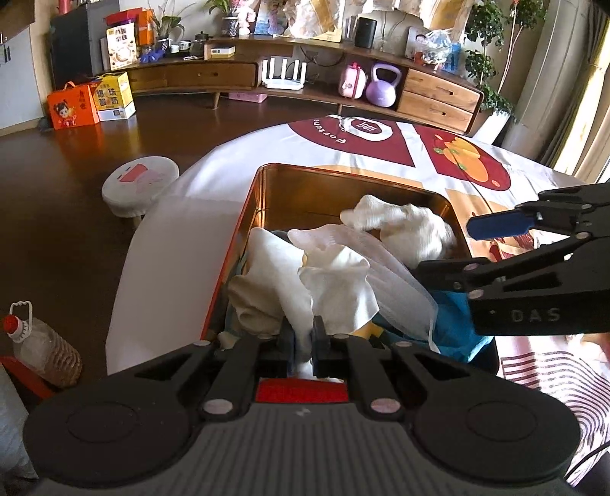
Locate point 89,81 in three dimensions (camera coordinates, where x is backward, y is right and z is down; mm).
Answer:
(-1223, -1415, -1150)

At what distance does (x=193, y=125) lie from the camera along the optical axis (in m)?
1.44

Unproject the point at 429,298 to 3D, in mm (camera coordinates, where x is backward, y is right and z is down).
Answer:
(-184, 89, 31)

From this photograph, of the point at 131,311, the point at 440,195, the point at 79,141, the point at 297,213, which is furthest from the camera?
the point at 79,141

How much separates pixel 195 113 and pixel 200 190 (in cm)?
155.4

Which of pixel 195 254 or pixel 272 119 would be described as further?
pixel 272 119

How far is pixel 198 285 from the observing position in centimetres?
23.1

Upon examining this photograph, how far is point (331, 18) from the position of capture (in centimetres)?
125.6

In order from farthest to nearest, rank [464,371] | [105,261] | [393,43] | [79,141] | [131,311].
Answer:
1. [393,43]
2. [79,141]
3. [105,261]
4. [131,311]
5. [464,371]

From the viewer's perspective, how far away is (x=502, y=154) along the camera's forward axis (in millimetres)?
540

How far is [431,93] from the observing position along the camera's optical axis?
136.7 centimetres

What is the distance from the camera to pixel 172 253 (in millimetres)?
251

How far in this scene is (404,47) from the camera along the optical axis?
1434 millimetres

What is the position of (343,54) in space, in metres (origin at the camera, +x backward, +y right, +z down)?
(-1.491, 0.263, -1.277)

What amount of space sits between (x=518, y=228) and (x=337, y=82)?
6.043 feet

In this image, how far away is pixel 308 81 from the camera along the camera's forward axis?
1623 mm

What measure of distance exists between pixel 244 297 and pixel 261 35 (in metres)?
1.85

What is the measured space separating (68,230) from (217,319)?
1193mm

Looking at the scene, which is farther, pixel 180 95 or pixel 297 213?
pixel 180 95

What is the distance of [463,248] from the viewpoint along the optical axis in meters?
0.21

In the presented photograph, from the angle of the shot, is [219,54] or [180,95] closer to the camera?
[219,54]

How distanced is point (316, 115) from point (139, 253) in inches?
64.83

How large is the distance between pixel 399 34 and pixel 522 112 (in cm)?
98.7
